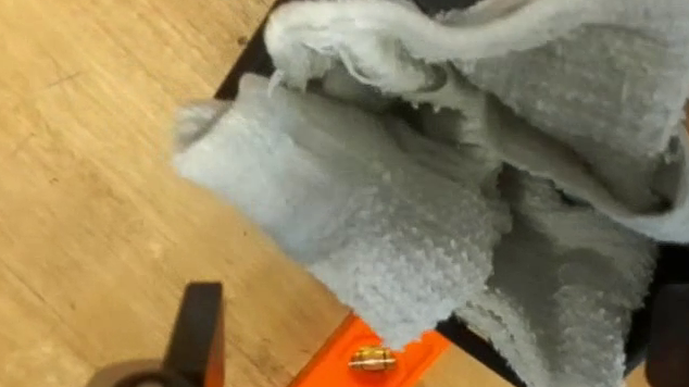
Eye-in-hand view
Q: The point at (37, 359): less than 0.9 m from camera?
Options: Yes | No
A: Yes
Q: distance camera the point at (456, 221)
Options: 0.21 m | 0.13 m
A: 0.21 m
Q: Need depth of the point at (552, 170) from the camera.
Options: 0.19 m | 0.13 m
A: 0.19 m
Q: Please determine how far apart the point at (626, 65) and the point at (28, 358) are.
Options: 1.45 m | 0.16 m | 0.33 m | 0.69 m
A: 0.33 m
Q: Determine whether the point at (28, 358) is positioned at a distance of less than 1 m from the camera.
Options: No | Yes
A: Yes
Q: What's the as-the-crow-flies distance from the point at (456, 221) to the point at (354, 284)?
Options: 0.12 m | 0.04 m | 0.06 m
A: 0.04 m
